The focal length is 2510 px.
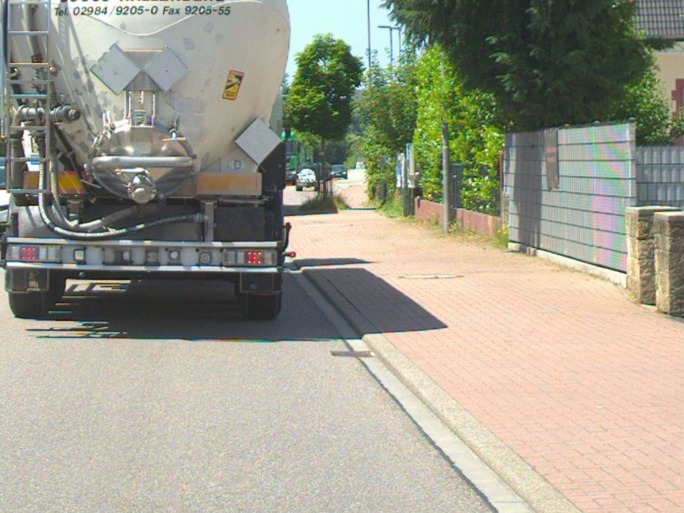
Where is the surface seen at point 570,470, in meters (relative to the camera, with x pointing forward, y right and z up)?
(12.01, 1.08, -1.01)

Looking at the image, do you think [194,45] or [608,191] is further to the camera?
[608,191]

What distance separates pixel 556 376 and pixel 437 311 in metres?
6.88

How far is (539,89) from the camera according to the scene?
115 feet

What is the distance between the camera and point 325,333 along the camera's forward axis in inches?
843

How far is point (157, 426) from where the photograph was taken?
14105mm

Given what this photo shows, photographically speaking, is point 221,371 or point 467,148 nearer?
point 221,371

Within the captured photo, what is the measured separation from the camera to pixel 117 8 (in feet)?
66.7

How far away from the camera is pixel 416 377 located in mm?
17820

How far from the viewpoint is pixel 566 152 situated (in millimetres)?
34408

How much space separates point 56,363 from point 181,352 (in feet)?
4.61

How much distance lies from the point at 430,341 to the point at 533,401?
496 centimetres

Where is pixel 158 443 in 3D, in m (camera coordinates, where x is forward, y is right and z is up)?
(13.22, -0.97, -0.97)

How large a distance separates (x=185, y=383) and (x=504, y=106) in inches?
868

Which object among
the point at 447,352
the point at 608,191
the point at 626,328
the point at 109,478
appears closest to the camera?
the point at 109,478

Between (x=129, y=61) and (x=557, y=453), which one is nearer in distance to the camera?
(x=557, y=453)

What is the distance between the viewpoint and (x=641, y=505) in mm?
10778

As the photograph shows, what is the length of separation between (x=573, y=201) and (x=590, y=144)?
5.74 feet

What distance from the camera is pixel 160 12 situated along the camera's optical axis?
20329 mm

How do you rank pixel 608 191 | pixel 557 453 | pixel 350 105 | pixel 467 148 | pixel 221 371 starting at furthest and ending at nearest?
1. pixel 350 105
2. pixel 467 148
3. pixel 608 191
4. pixel 221 371
5. pixel 557 453

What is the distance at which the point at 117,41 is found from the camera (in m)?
20.3

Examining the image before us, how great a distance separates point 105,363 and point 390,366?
2.10 meters

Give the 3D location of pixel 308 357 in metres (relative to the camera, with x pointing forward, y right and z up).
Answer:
(19.36, -0.26, -0.77)
